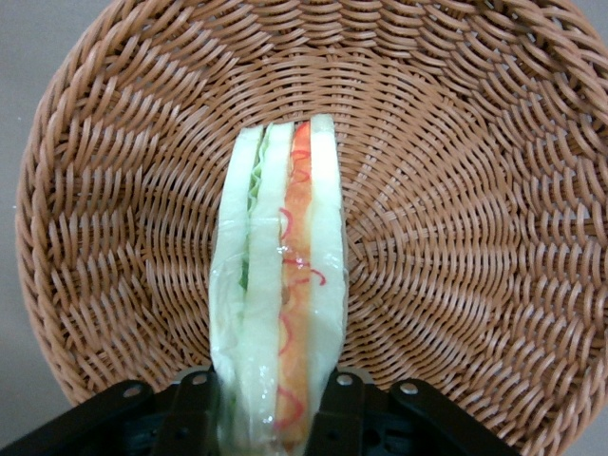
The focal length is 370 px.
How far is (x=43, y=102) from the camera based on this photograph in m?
0.16

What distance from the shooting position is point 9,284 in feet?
0.76

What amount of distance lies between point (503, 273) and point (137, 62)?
0.711ft

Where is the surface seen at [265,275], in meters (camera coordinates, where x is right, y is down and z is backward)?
(-0.015, 0.015, -0.131)

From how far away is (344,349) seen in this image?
21.9 centimetres

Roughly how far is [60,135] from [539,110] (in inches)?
8.61

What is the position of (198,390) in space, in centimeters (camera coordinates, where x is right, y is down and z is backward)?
(-3.3, 4.8, -11.1)

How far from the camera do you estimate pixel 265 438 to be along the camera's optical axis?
0.11 metres

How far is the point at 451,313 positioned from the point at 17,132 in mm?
275

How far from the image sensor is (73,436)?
9.2 centimetres

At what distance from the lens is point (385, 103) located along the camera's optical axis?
19.6 centimetres

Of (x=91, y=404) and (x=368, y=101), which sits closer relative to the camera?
(x=91, y=404)

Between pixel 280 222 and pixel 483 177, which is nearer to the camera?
pixel 280 222

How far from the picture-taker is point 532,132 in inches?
7.14

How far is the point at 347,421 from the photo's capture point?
0.09 m

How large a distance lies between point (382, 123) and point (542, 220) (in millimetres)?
99

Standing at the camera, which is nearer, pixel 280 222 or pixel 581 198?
pixel 280 222

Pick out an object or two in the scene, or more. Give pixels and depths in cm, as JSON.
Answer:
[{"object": "sandwich", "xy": [279, 285], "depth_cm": 12.9}, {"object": "basket", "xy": [456, 218], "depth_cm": 20.2}]
